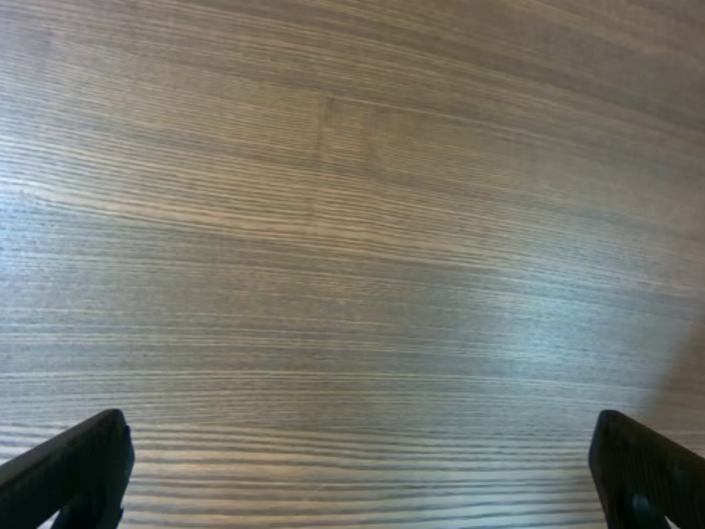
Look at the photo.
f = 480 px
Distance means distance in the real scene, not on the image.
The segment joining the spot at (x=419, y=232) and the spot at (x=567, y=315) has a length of 5.6 in.
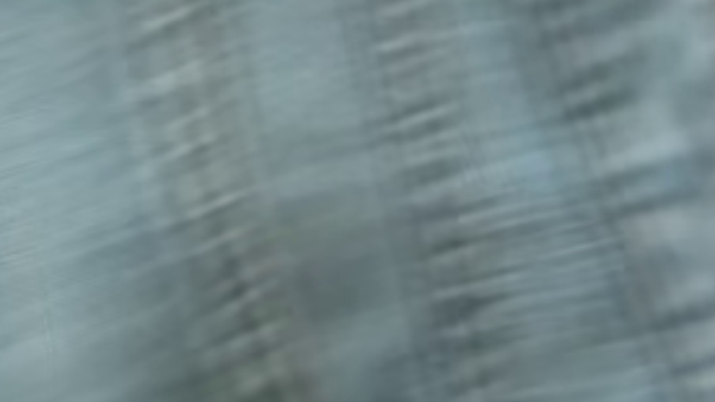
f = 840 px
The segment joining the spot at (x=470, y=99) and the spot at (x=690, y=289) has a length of 2.8 in.
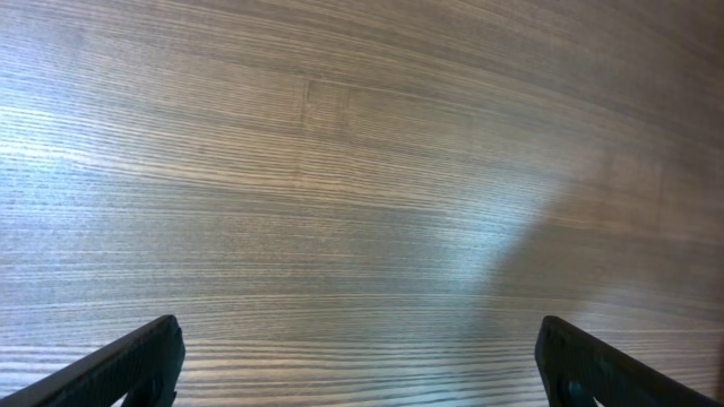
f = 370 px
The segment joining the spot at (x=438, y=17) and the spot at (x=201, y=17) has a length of 8.6 in.
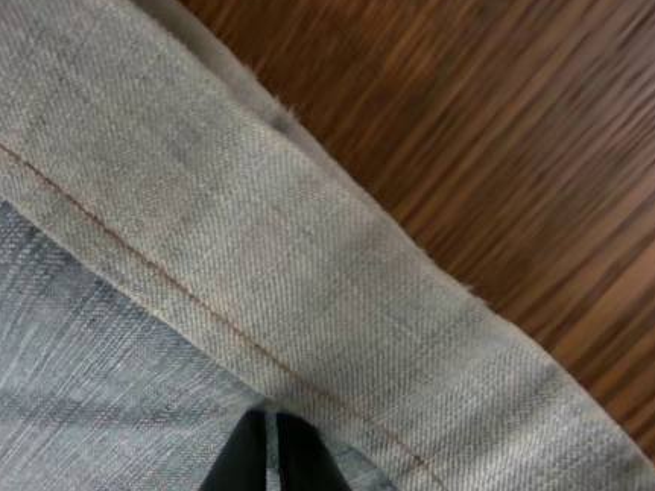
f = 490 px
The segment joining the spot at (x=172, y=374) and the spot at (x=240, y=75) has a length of 2.1 in.
